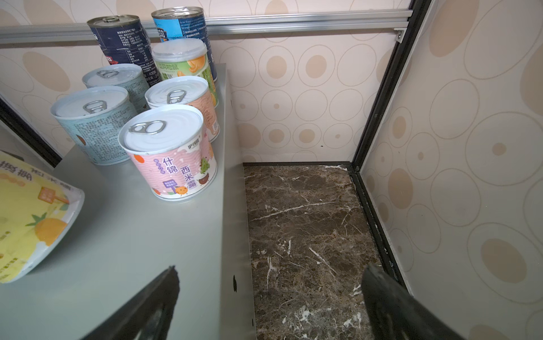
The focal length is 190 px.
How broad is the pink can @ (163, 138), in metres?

0.068

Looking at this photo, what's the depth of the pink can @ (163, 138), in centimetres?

16.8

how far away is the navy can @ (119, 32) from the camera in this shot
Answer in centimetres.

29.4

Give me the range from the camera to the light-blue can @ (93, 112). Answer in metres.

0.206

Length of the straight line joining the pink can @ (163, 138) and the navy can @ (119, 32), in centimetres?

25.6

